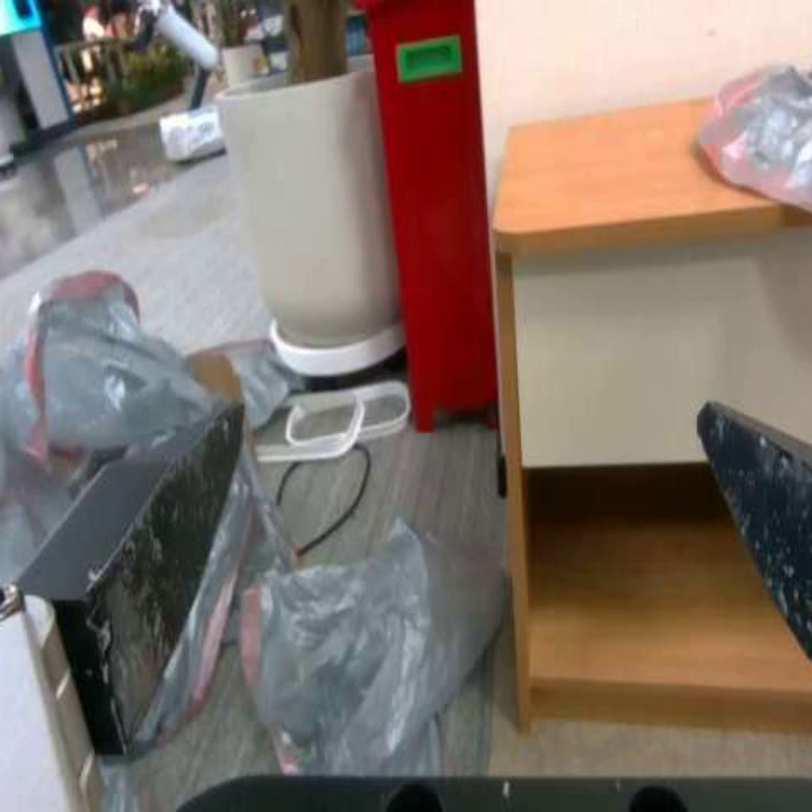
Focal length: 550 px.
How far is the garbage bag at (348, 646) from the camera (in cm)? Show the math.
True span ≈ 28.8 cm
Edges: (240, 643), (483, 650)
Span in pixels = √((483 − 240)² + (650 − 643)²) = 243 px
Distance = focal length × true span ÷ span in pixels = 550 × 28.8 ÷ 243 = 65.2 cm
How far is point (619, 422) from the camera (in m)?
0.444
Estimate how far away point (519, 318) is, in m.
0.423
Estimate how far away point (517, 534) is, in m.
0.512
